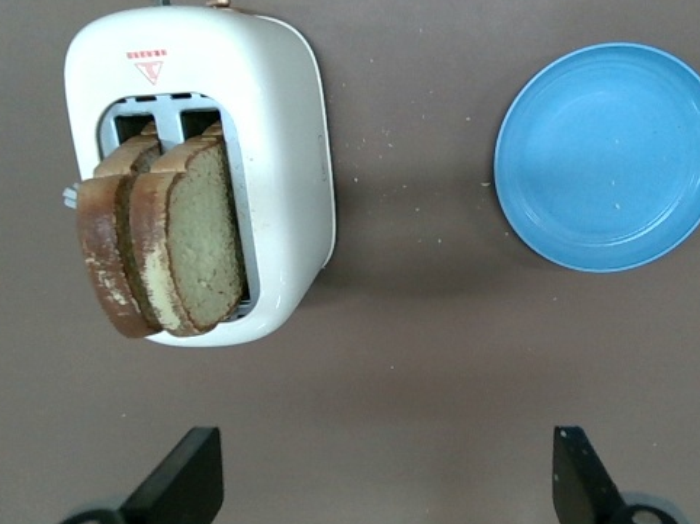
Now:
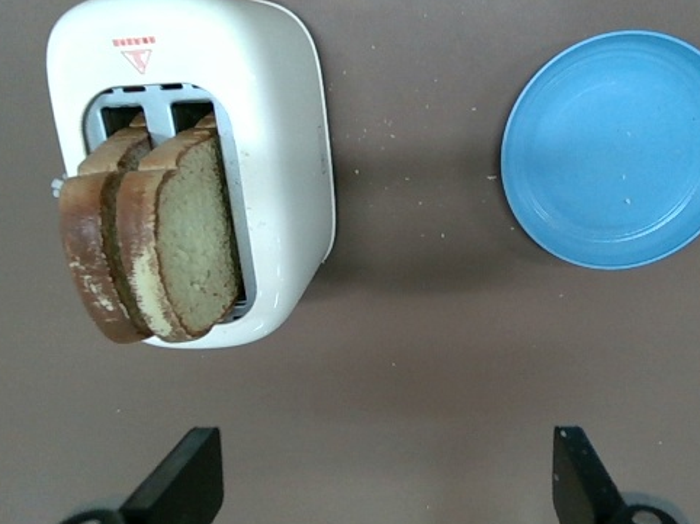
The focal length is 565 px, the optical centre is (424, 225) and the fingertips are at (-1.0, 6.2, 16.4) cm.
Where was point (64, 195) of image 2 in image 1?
[81, 196]
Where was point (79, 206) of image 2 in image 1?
[95, 206]
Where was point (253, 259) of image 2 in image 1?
[257, 259]
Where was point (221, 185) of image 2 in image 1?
[227, 188]
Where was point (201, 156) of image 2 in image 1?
[208, 160]
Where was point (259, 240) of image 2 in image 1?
[262, 241]
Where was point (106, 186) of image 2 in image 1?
[120, 187]
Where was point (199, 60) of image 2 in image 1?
[207, 71]
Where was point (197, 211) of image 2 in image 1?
[204, 212]
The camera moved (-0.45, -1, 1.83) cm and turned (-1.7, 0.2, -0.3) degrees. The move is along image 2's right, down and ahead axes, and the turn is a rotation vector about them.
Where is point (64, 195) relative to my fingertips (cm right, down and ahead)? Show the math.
Same point in image 1: (81, 196)
Lens distortion: small
Corrected for the turn = (81, 196) rotated by (1.7, -0.2, 0.3) degrees = (78, 177)
Parallax in y = 177 − 195 = -18 px
Pixels from centre = 177 − 225 = -48 px
Depth = (focal length × move down − pixels from centre × move ahead) / parallax = (565 × (-1) − (-48) × 1.83) / (-18) = (-565 − (-87.84)) / (-18) = -477.16 / (-18) = 26.5 cm
Right of the camera ≈ -17.1 cm
Down from the camera ≈ -1.4 cm
From the fingertips = (right, down, depth) − fingertips = (-17.1, -1.4, 26.5) − (-1.0, 6.2, 16.4) = (-16.1, -7.6, 10.1) cm
Would the fingertips close on that exact spot? no
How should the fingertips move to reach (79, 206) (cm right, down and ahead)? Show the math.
Same point in image 1: (95, 206)
Lens distortion: small
Corrected for the turn = (95, 206) rotated by (1.7, -0.2, 0.3) degrees = (92, 187)
Parallax in y = 187 − 206 = -19 px
Pixels from centre = 187 − 225 = -38 px
Depth = (focal length × move down − pixels from centre × move ahead) / parallax = (565 × (-1) − (-38) × 1.83) / (-19) = (-565 − (-69.54)) / (-19) = -495.46 / (-19) = 26.1 cm
Right of the camera ≈ -16.1 cm
Down from the camera ≈ -0.9 cm
From the fingertips = (right, down, depth) − fingertips = (-16.1, -0.9, 26.1) − (-1.0, 6.2, 16.4) = (-15.1, -7.1, 9.7) cm
Would the fingertips close on that exact spot? no
